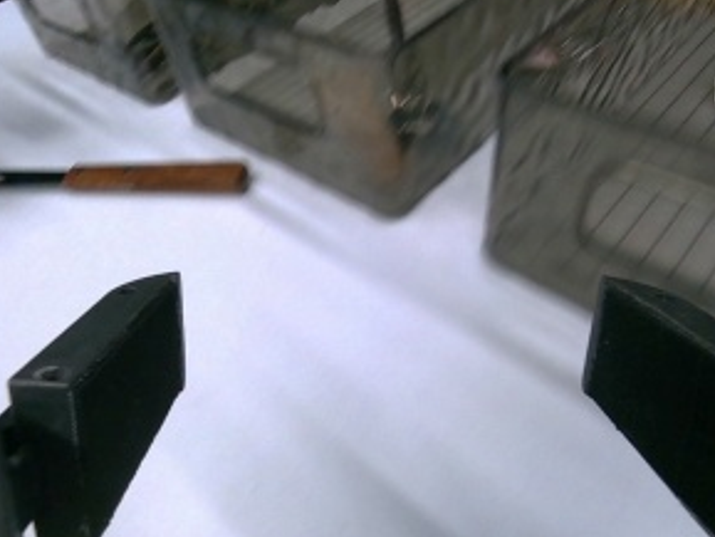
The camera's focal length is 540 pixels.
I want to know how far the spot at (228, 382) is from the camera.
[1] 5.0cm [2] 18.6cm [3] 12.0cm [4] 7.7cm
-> [2]
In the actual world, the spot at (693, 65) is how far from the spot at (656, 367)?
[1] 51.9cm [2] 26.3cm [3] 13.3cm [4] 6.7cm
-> [2]
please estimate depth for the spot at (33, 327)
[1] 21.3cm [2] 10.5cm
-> [1]
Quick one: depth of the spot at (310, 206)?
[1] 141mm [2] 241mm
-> [2]
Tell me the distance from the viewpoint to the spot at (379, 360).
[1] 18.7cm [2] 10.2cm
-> [1]
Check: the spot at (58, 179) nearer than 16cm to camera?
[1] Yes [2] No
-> [2]
